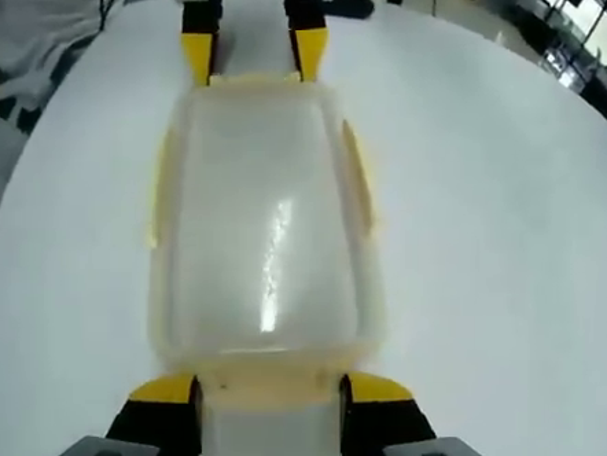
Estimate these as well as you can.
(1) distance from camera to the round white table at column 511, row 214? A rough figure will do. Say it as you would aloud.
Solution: One hundred seventy-nine millimetres.
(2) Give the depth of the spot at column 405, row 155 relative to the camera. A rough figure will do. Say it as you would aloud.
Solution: One hundred eighty-three millimetres.
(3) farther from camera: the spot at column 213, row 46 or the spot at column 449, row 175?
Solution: The spot at column 449, row 175.
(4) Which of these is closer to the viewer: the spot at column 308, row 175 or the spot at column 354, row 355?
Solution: The spot at column 354, row 355.
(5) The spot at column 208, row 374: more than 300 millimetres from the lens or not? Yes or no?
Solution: No.
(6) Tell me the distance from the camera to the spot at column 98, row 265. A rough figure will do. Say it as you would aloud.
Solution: One hundred twenty-eight millimetres.
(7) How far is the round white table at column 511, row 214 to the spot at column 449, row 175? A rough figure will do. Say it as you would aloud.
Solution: Sixty-two millimetres.
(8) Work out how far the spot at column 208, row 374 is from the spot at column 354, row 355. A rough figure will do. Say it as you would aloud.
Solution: Sixty-eight millimetres.
